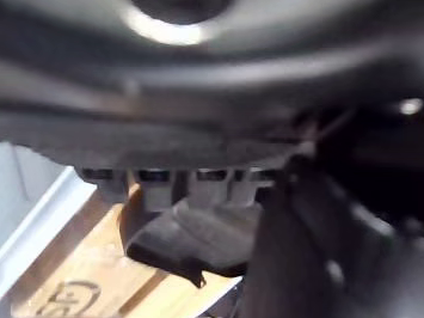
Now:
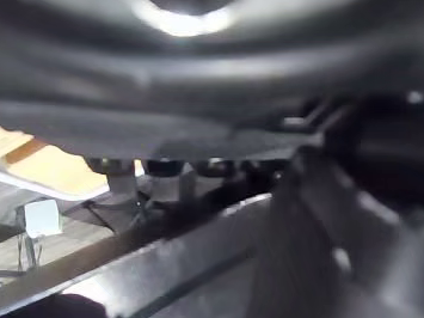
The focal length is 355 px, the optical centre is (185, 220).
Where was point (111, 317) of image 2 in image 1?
out of view
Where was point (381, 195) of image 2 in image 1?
on the gripper
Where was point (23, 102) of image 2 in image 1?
on the gripper
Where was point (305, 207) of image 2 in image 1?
on the gripper
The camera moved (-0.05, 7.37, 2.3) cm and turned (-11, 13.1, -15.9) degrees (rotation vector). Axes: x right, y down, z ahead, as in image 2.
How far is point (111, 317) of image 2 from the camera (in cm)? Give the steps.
Match in image 1: out of view, so can't triangulate
Estimated depth ≈ 13.9 cm
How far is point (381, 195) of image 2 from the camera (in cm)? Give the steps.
Match in image 1: it moves with the camera, so can't triangulate
Estimated depth ≈ 4.4 cm
